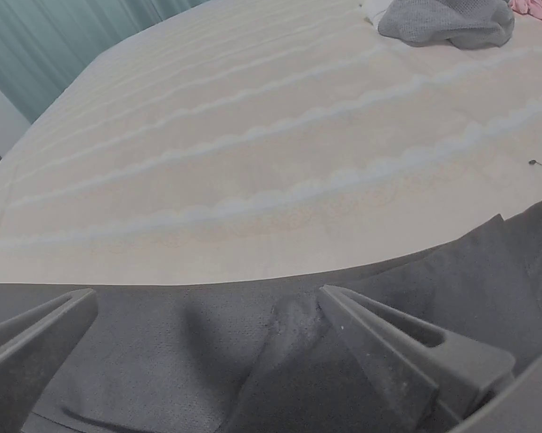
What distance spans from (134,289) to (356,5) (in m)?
0.51

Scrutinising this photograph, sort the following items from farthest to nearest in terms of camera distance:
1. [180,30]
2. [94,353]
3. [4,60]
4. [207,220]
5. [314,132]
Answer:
[4,60]
[180,30]
[314,132]
[207,220]
[94,353]

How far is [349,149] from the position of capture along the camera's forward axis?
180mm

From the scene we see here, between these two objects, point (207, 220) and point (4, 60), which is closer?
point (207, 220)

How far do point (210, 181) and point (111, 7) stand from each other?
1.59 meters

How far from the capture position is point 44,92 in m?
1.22

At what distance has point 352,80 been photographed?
222 millimetres

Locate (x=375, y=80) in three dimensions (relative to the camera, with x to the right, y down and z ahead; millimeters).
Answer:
(108, -125, 214)

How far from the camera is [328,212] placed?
15.8 cm

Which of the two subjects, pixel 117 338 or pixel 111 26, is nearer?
pixel 117 338

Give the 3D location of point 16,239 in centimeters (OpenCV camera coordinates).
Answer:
(-33.0, 4.8, 21.3)

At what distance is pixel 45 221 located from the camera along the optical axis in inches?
8.56

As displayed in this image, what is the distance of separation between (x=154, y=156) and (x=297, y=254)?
0.589ft

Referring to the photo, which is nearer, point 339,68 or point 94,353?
point 94,353

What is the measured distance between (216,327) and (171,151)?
0.587 ft

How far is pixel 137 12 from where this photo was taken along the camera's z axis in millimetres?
950

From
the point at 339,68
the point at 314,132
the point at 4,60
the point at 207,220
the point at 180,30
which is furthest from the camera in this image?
the point at 4,60

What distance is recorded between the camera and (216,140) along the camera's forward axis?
0.22 m

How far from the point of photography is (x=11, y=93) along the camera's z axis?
1.11m

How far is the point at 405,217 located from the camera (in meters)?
0.14

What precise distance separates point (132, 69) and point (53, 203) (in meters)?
0.42

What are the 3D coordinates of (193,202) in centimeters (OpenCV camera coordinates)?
(-6.0, -1.0, 18.5)

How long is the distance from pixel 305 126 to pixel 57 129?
21.94 inches
